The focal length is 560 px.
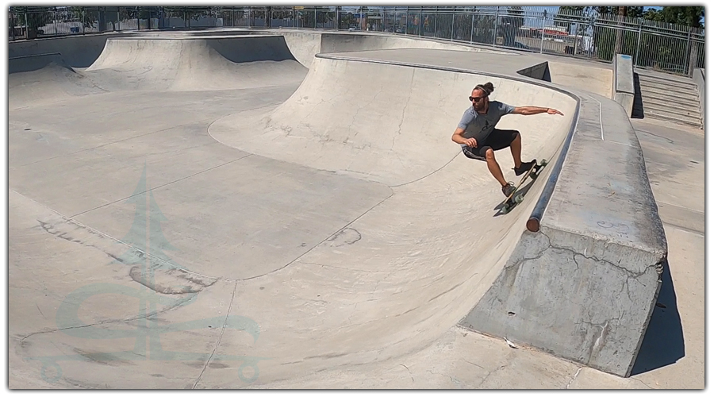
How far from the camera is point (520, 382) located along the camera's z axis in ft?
9.59

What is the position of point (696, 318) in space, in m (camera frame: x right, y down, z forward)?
(2.16, 0.76, 3.57)

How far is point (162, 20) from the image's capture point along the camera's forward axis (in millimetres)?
35062

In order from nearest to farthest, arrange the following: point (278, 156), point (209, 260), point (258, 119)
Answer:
point (209, 260), point (278, 156), point (258, 119)

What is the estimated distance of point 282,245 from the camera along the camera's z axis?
6832 mm

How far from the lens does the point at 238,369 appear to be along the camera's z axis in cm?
401

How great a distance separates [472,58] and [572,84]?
2731 millimetres

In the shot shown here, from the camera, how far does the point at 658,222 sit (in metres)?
3.27

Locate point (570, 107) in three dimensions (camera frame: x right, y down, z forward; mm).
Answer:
(3121, -1331, 8227)

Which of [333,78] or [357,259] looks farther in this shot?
[333,78]

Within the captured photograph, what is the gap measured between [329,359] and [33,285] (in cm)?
366

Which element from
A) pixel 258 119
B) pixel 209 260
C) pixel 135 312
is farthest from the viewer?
pixel 258 119

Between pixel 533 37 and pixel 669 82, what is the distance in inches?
271

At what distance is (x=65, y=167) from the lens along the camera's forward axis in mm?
9750

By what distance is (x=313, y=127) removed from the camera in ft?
38.4

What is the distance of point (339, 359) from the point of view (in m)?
3.77

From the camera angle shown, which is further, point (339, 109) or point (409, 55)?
point (409, 55)

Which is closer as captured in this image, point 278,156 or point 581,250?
point 581,250

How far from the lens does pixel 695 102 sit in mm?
12016

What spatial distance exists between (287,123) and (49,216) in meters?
5.63

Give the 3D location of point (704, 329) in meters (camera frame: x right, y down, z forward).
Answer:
(2.13, 0.80, 3.44)

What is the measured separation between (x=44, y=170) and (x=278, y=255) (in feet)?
17.7

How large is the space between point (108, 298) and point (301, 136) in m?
6.48
